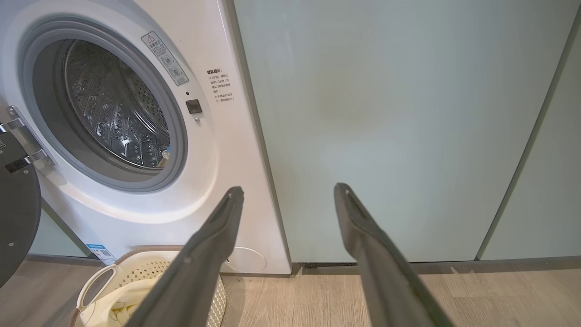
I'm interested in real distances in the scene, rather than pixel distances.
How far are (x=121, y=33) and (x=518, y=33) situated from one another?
54.6 centimetres

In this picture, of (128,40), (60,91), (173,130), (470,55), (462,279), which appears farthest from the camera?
(462,279)

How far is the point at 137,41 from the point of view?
32.4cm

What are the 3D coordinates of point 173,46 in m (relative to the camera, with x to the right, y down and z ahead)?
(-0.170, -0.171, 0.315)

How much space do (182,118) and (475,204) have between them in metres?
0.562

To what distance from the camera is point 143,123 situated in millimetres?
501

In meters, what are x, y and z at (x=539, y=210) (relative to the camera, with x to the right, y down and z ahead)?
(0.476, 0.089, 0.401)

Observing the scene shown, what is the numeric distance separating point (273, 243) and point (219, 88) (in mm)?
362

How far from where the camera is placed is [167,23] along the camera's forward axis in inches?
11.45

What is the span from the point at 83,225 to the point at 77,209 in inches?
2.79

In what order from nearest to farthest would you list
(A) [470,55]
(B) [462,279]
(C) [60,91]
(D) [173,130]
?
(A) [470,55] → (D) [173,130] → (C) [60,91] → (B) [462,279]

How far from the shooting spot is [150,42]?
32.4 cm

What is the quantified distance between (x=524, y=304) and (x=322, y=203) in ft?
1.722

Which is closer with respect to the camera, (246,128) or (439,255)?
(246,128)

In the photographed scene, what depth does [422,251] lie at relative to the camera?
1.599ft

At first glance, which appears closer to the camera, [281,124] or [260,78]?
[260,78]

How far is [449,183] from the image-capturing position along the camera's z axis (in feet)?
1.267

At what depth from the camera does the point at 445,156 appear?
36.0 cm

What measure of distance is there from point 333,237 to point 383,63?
0.355 metres

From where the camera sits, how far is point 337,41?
285 millimetres

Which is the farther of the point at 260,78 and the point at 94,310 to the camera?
the point at 94,310

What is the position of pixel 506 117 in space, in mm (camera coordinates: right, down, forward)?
(320, -70, 316)

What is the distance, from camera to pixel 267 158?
1.342 feet
